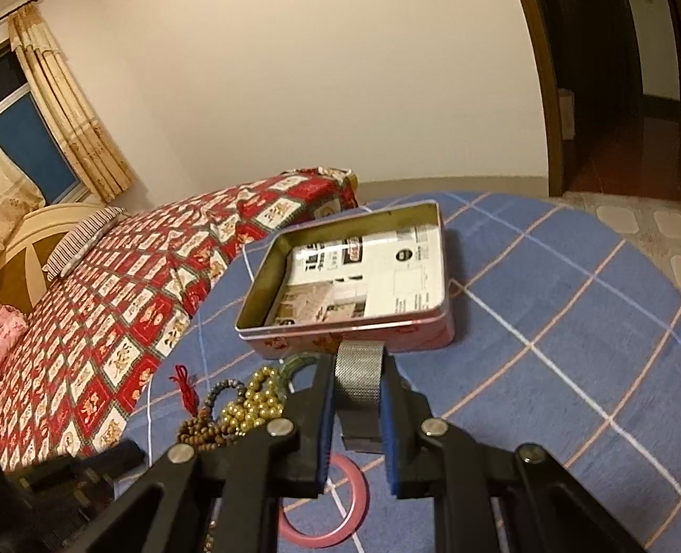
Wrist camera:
In three-dimensional space, how far apart are the red patterned cover at column 150, row 293 and the blue checked tablecloth at column 573, row 346?
63.9 cm
In this image, which is closer: the red patterned cover at column 150, row 293 or the blue checked tablecloth at column 573, row 346?
the blue checked tablecloth
Between pixel column 152, row 236 and pixel column 210, row 77, which is nearer the lens?
pixel column 152, row 236
Give me the range from the camera to pixel column 218, row 174.
212.1 cm
Depth to pixel column 132, row 90, please.
180.3 cm
how far apart pixel column 152, row 236 and pixel column 218, row 174
139.3 cm
distance from camera to pixel column 570, row 346?
19.7 cm
